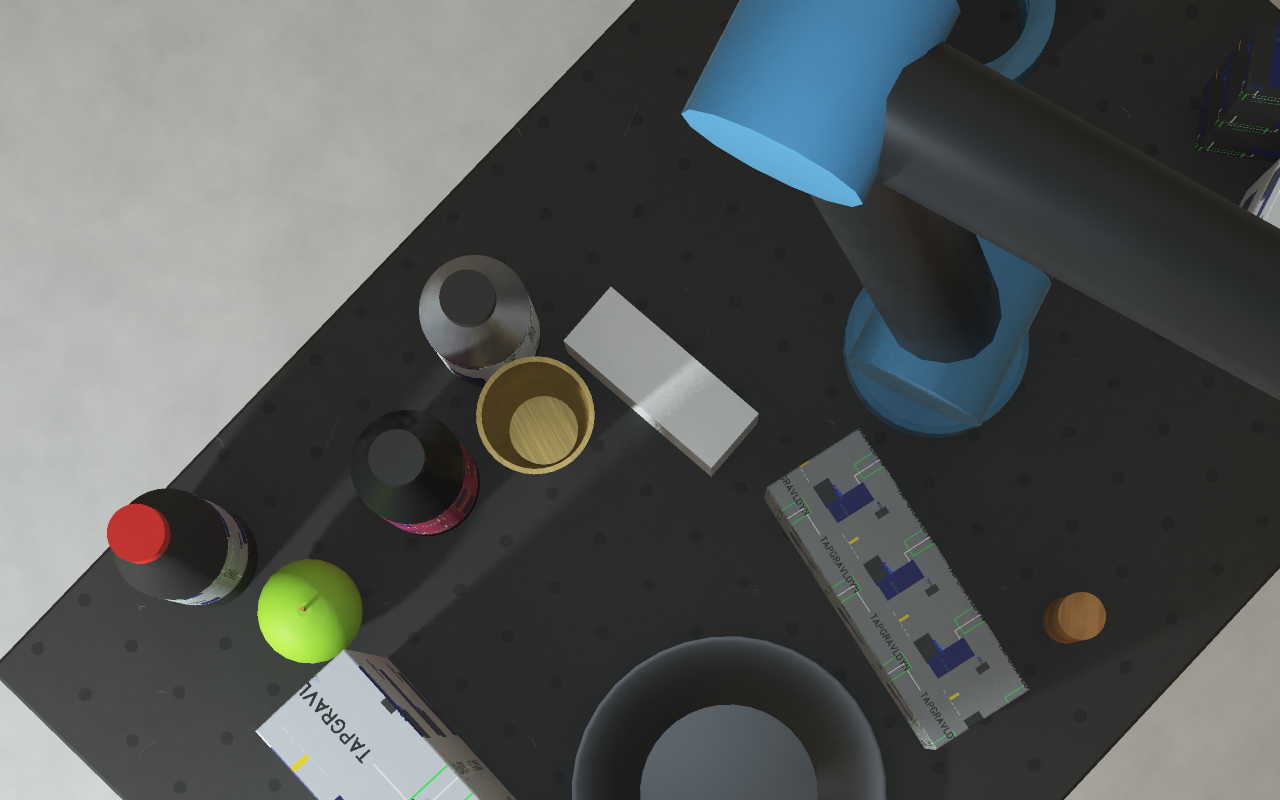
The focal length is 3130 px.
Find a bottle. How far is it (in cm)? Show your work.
Position in the image: (478, 317)
Endpoints: (446, 263), (506, 363)
Apparent size = √((506 − 446)² + (363 − 263)²) = 117 px
True size ≈ 6.5 cm
Depth = focal length × true size / apparent size = 3130 × 6.5 / 117 = 173.9 cm
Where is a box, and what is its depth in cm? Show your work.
Position in the image: (894, 591)
Endpoints: (810, 460), (978, 721)
Apparent size = √((978 − 810)² + (721 − 460)²) = 310 px
True size ≈ 17.2 cm
Depth = focal length × true size / apparent size = 3130 × 17.2 / 310 = 173.7 cm
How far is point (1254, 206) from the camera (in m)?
1.746
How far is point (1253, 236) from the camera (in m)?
1.261
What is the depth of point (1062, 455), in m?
1.838
